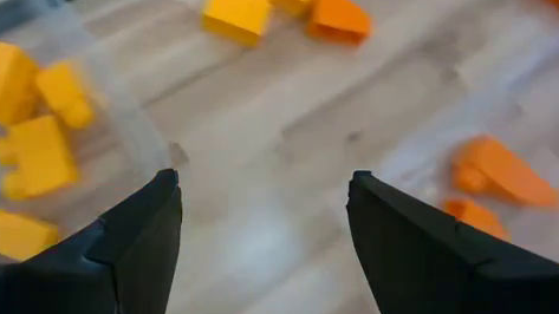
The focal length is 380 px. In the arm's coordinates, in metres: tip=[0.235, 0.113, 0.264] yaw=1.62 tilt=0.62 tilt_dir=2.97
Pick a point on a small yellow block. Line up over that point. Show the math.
Small yellow block: at (19, 235)
Spot straight below the gripper: (200, 211)
Gap right in the picture ≈ -0.152 m
Gap up in the picture ≈ -0.022 m
Picture right, in the arm's axes = (cos(yaw), sin(yaw)) = (cos(1.62), sin(1.62)) = (-0.049, 0.999)
Picture up, in the arm's axes = (-sin(yaw), cos(yaw)) = (-0.999, -0.049)
Move = gap right · picture right + gap up · picture up = -0.152 · (-0.049, 0.999) + (-0.022) · (-0.999, -0.049) = (0.029, -0.151) m
New position = tip + move = (0.235, 0.113) + (0.029, -0.151) = (0.264, -0.038) m
Length of the move = √(0.029² + (-0.151)²) = 0.154 m
Already lined up (within 0.02 m)? 0.154 ≥ 0.02, so no
